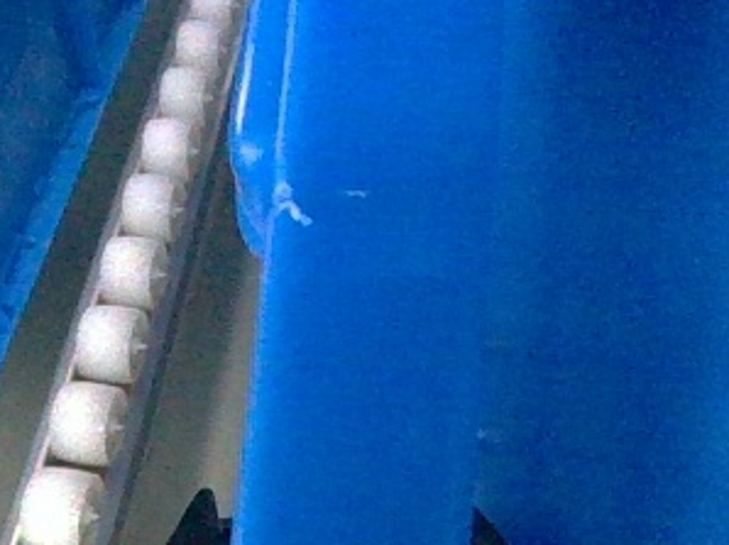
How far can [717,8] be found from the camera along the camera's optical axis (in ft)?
0.807

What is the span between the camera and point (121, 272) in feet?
1.278

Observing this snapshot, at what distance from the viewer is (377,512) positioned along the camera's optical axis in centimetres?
6.9

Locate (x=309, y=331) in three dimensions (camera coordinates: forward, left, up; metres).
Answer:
(0.070, 0.004, -0.004)

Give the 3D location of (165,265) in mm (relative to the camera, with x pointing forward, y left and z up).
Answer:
(399, 82, 3)

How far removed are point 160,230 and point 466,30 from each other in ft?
1.130

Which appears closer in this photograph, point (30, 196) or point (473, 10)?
point (473, 10)

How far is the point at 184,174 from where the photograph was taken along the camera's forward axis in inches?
16.80

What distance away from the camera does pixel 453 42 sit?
75mm

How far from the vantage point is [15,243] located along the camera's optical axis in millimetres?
362

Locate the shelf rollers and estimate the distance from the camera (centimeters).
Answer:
[96, 345], 36.6 centimeters

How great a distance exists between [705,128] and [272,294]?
192mm

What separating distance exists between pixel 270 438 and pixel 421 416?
1.1 centimetres

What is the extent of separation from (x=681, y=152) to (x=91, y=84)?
0.278m

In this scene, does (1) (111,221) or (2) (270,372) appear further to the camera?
(1) (111,221)

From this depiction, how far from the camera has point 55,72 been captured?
1.290 feet

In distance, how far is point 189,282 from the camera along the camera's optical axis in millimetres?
404
